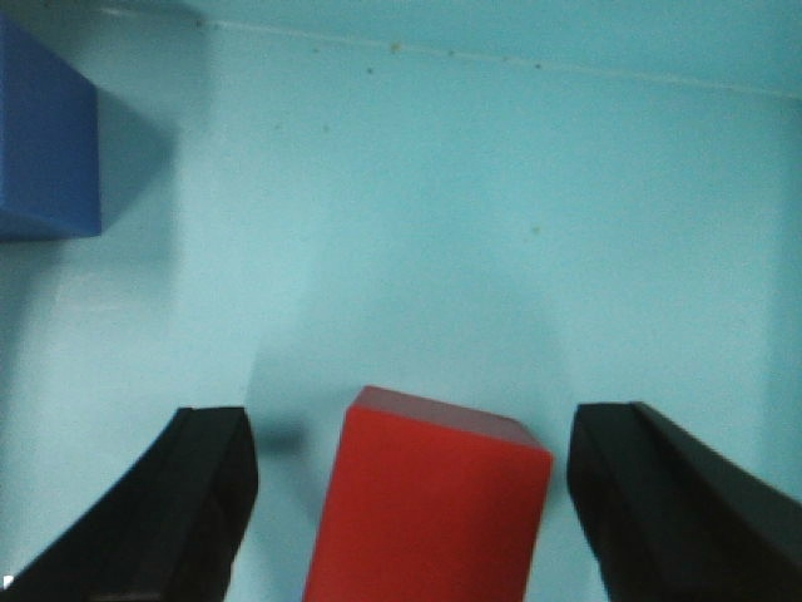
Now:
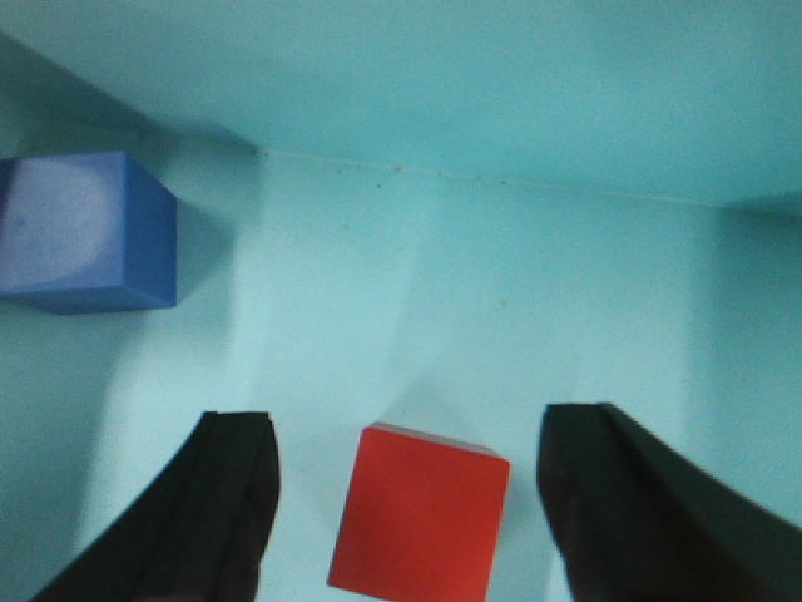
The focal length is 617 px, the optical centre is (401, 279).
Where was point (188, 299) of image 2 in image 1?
[117, 224]
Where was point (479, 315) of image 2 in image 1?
[502, 247]
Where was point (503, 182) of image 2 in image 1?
[537, 66]
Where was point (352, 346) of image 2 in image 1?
[337, 288]
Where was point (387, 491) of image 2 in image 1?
[384, 494]
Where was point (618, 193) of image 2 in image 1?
[691, 82]
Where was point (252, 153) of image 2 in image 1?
[196, 25]
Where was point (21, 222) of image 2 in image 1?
out of view
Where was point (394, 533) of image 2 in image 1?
[393, 551]
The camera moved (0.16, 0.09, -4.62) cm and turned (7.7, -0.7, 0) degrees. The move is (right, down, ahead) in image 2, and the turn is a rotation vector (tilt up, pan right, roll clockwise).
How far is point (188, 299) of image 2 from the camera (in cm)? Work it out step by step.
Match in image 1: (117, 224)
Lens distortion: small
With the camera's turn undone = (117, 224) rotated by (-7.7, 0.7, 0) degrees = (127, 307)
Shift in x = 127 - 188 = -61 px
Pixels from centre = 127 - 401 = -274 px
Depth = (focal length · move right - pixels from centre · move ahead) / shift = (617 · 0.16 - (-274) · (-4.62)) / (-61) = (98.72 - 1265.88) / (-61) = -1167.16 / (-61) = 19.1 cm
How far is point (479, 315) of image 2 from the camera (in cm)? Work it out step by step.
Match in image 1: (502, 247)
Lens distortion: small
With the camera's turn undone = (502, 247) rotated by (-7.7, 0.7, 0) degrees = (510, 330)
Shift in x = 510 - 479 = 31 px
Pixels from centre = 510 - 401 = 109 px
Depth = (focal length · move right - pixels from centre · move ahead) / shift = (617 · 0.16 - 109 · (-4.62)) / 31 = (98.72 - (-503.58)) / 31 = 602.3 / 31 = 19.4 cm
